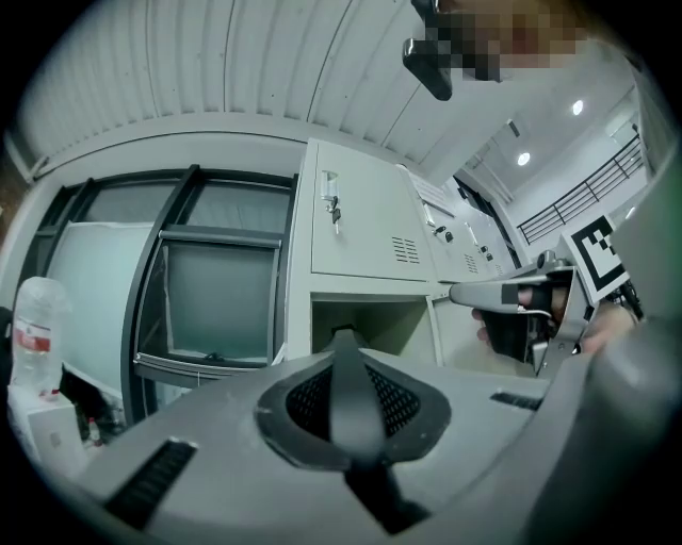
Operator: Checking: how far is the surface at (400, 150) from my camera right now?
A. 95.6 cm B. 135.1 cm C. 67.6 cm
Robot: B
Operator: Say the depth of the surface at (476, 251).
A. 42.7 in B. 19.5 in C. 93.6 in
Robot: B
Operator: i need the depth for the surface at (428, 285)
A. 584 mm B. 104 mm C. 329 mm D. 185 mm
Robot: C
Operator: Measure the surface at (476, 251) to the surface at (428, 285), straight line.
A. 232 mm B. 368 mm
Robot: B
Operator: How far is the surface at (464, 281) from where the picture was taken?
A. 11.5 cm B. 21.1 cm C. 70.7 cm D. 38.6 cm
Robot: D
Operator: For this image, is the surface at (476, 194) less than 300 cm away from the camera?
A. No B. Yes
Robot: A
